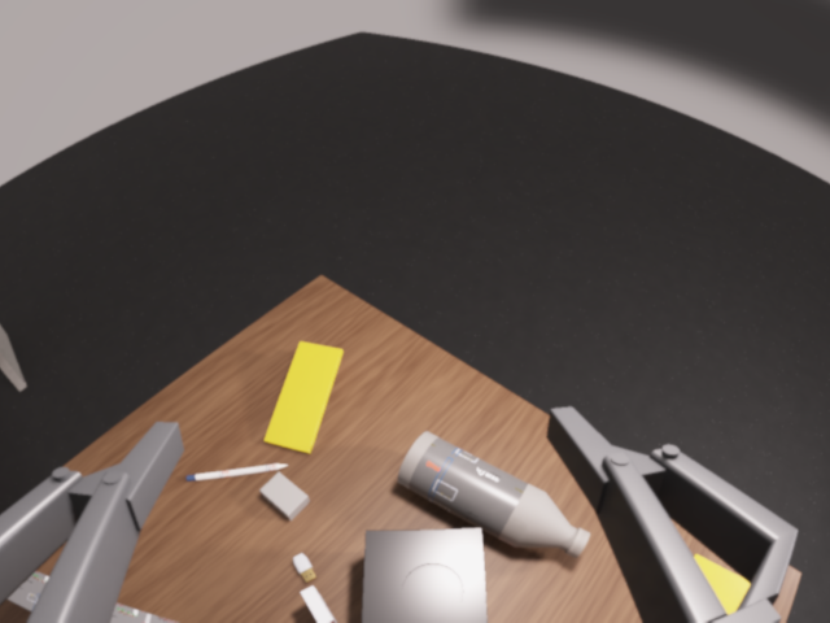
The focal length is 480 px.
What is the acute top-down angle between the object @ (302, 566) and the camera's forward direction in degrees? 36°
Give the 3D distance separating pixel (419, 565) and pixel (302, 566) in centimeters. 14 cm
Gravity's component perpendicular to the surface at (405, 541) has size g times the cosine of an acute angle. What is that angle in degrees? 0°
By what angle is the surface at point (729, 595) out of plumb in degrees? 90°
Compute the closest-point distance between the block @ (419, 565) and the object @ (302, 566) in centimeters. 5 cm
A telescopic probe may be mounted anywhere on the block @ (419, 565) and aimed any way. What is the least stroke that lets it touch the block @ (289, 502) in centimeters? 9 cm
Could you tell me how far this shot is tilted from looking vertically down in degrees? 45°
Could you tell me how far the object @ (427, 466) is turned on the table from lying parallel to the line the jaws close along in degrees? 38°
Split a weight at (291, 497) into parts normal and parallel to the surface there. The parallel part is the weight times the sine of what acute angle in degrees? 0°
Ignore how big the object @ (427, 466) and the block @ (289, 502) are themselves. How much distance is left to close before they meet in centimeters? 10 cm
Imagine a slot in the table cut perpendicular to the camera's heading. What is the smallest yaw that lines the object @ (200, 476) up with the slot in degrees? 14°
